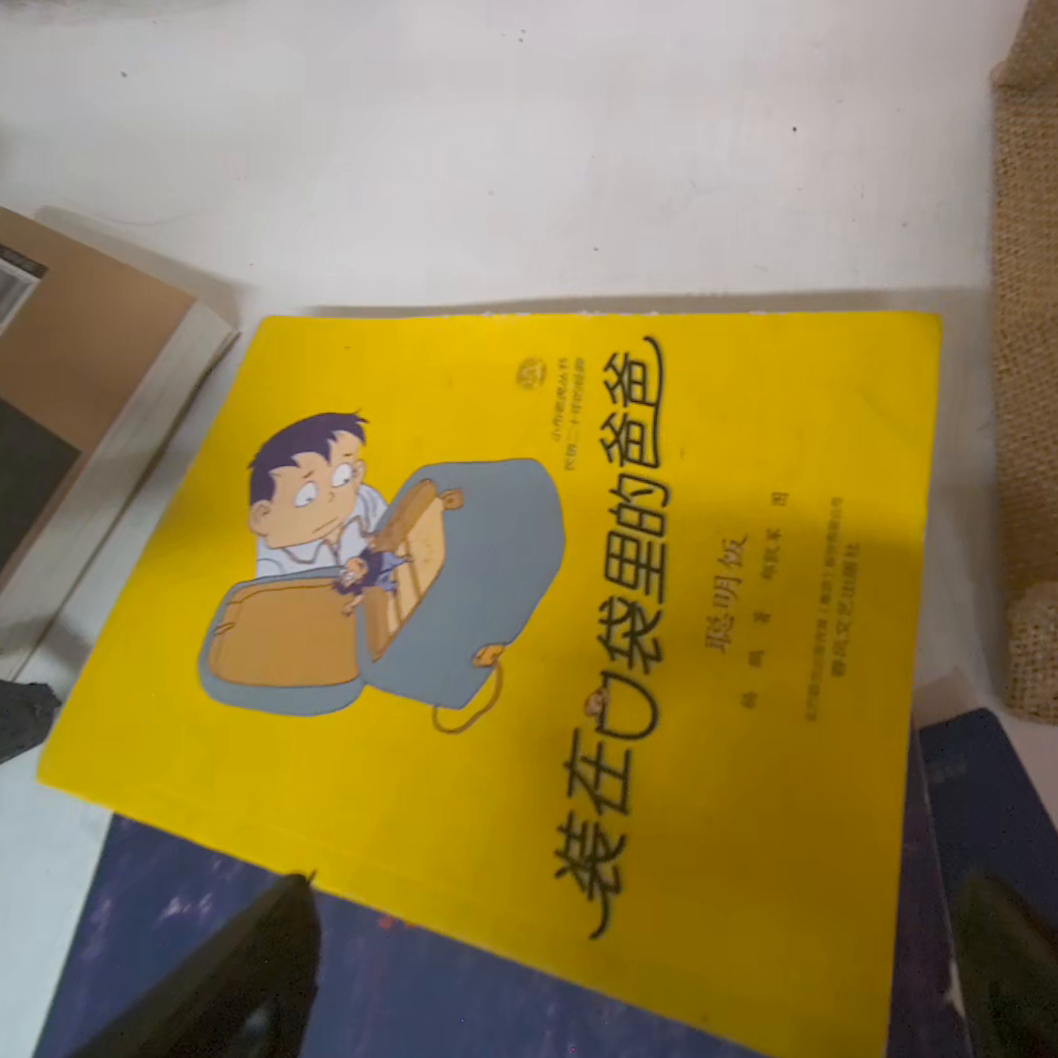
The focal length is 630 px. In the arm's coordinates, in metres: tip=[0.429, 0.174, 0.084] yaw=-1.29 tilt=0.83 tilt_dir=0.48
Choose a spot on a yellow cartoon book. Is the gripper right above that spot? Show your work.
Yellow cartoon book: at (585, 605)
Spot straight below the gripper: (659, 886)
Gap right in the picture ≈ -0.018 m
Gap up in the picture ≈ 0.056 m
Picture right, in the arm's axes = (cos(yaw), sin(yaw)) = (cos(-1.29), sin(-1.29)) = (0.277, -0.961)
Picture up, in the arm's axes = (-sin(yaw), cos(yaw)) = (0.961, 0.277)
Move = gap right × picture right + gap up × picture up = -0.018 × (0.277, -0.961) + 0.056 × (0.961, 0.277) = (0.049, 0.033) m
New position = tip + move = (0.429, 0.174) + (0.049, 0.033) = (0.478, 0.207) m
Distance to move = √(0.049² + 0.033²) = 0.059 m
Lined up (within 0.02 m)? 0.059 ≥ 0.02, so no
